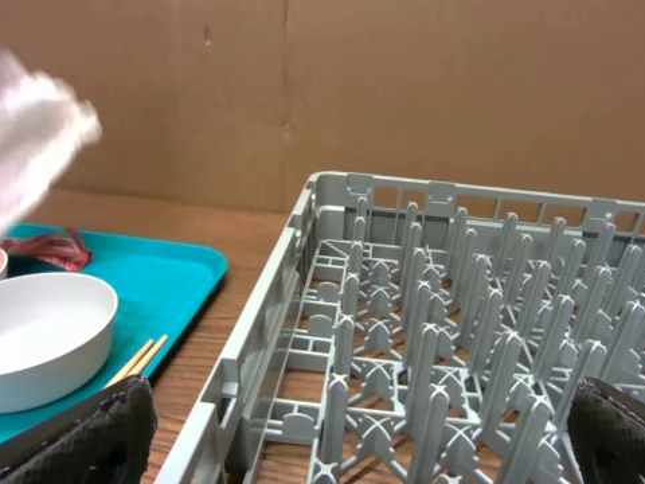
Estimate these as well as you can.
Input: How far away from the viewer does point (54, 438) sit?
[A] 13.6 centimetres
[B] 7.0 centimetres
Output: B
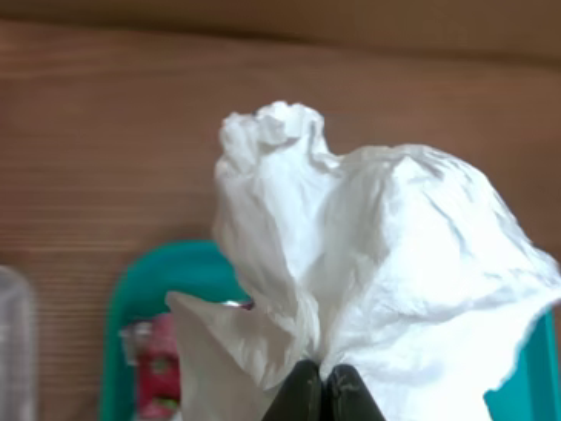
Input: How far away from the viewer does point (335, 140) sit?
[A] 105.3 centimetres
[B] 22.4 centimetres
[C] 37.6 centimetres
[D] 62.9 centimetres
Output: C
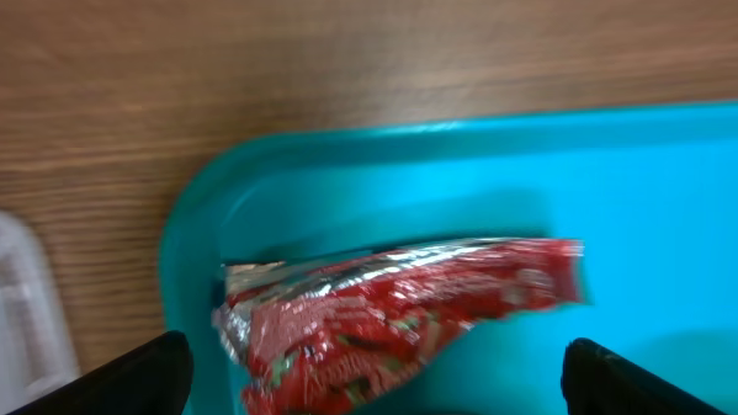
Input: How far away from the viewer does point (585, 325) sit?
[A] 70.3 centimetres
[B] 16.5 centimetres
[C] 34.1 centimetres
[D] 8.0 centimetres
Output: B
